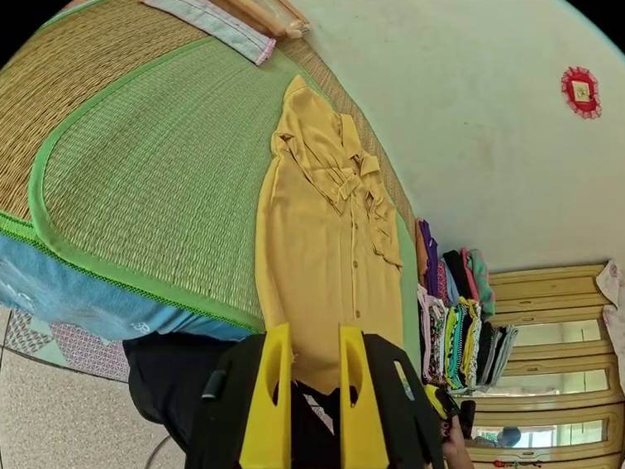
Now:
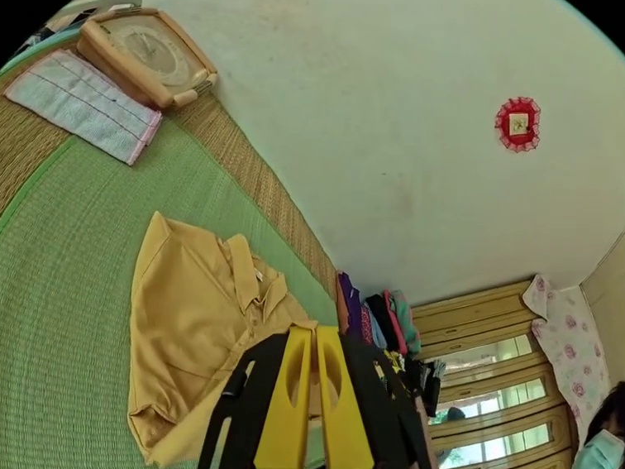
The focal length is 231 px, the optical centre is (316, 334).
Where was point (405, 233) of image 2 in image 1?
[485, 187]
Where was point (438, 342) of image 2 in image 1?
[511, 312]
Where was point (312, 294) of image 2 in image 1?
[397, 225]
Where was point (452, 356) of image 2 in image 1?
[524, 327]
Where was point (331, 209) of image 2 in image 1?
[416, 153]
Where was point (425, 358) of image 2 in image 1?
[498, 323]
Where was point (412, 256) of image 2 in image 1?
[492, 214]
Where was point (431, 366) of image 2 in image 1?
[503, 330]
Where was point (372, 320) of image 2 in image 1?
[448, 275]
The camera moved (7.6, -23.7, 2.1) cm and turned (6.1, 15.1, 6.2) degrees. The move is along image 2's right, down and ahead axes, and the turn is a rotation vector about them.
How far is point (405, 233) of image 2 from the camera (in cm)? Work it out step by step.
Same point in image 1: (485, 187)
Lens distortion: too large to triangulate
Estimated depth: about 130.8 cm
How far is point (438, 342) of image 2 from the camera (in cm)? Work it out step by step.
Same point in image 1: (511, 312)
Lens distortion: too large to triangulate
Estimated depth: about 200.1 cm
